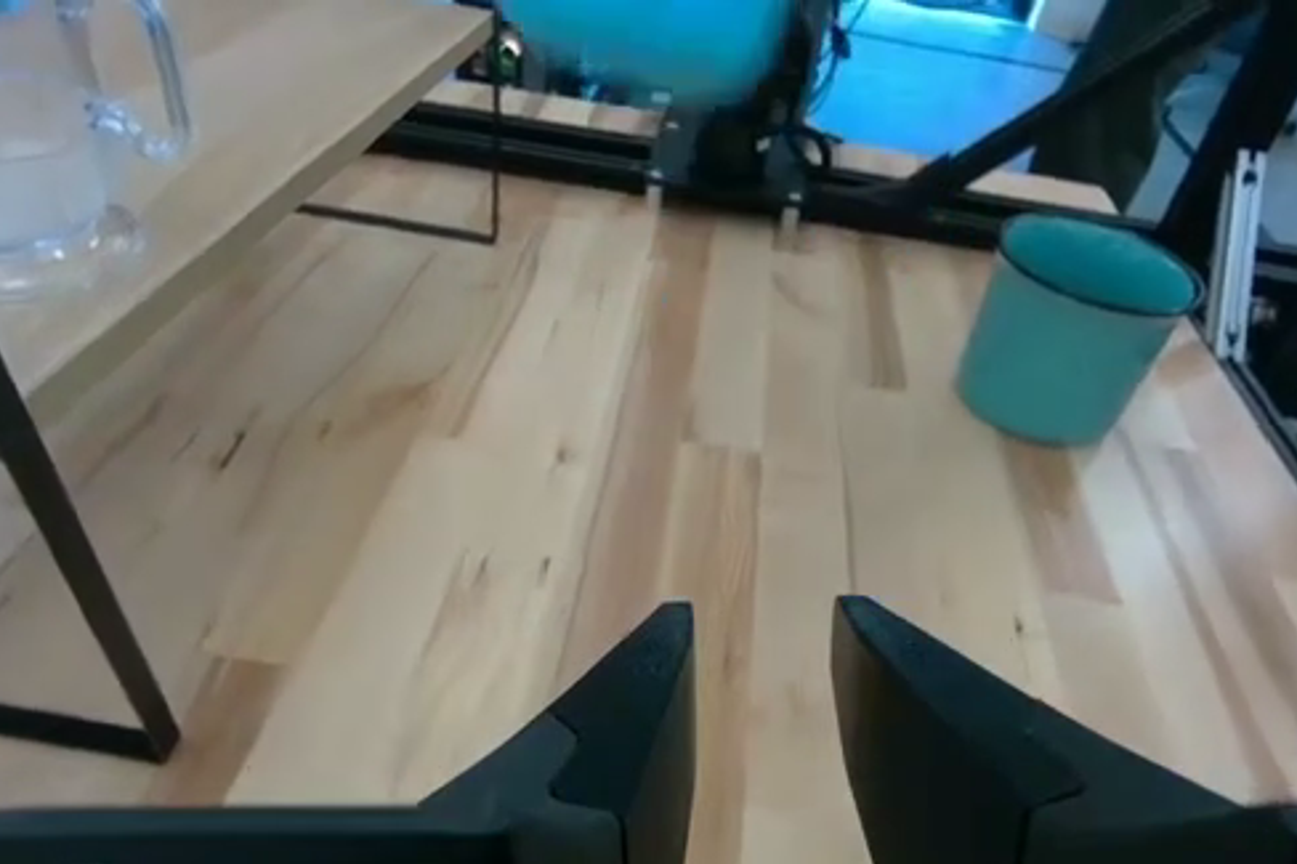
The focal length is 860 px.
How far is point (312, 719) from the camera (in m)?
0.310
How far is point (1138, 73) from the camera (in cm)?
59.1
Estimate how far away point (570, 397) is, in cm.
47.5
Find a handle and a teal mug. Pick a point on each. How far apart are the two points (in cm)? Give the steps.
Handle: at (115, 118), depth ≈ 22.7 cm
Teal mug: at (1101, 323), depth ≈ 43.7 cm
Offset across the image ≈ 36.5 cm
Depth offset = 43.7 - 22.7 = 21.0 cm
Straight-line distance = sqrt(offset across the image^2 + depth offset^2) = sqrt(36.5^2 + 21.0^2) = 42.1 cm
